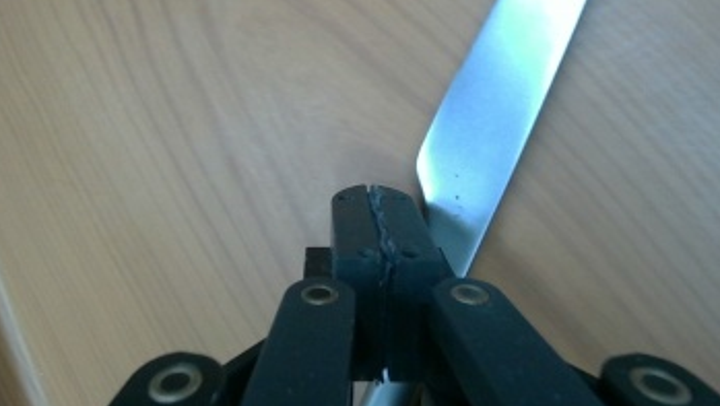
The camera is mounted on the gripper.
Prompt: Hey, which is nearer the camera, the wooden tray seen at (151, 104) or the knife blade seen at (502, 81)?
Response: knife blade

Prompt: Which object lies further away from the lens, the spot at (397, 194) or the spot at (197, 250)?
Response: spot at (197, 250)

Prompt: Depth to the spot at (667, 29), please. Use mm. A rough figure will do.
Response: 99

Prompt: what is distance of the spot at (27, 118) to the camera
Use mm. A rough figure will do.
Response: 159

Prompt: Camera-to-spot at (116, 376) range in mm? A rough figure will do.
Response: 136

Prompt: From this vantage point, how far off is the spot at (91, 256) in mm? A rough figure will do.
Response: 144

